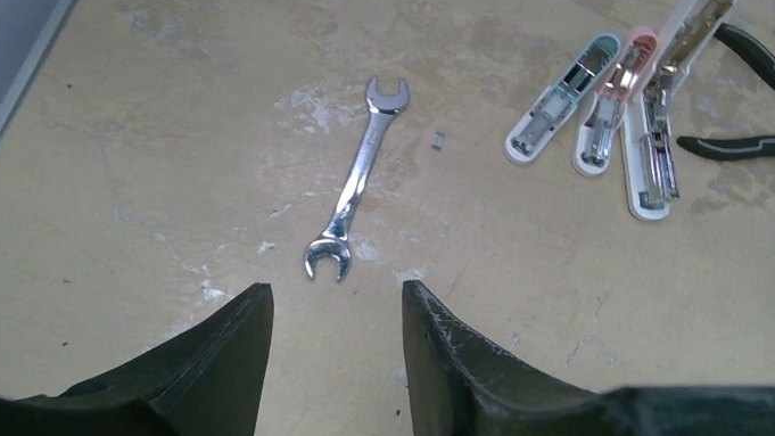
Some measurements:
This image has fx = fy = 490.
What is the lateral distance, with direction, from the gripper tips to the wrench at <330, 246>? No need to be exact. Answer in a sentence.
The lateral move that lines the hand up with the wrench at <330, 246> is 16 millimeters to the left.

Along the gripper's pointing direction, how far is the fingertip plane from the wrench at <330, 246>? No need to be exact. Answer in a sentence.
Looking down the gripper's axis, the fingertips are behind the wrench at <330, 246> by 137 millimeters.

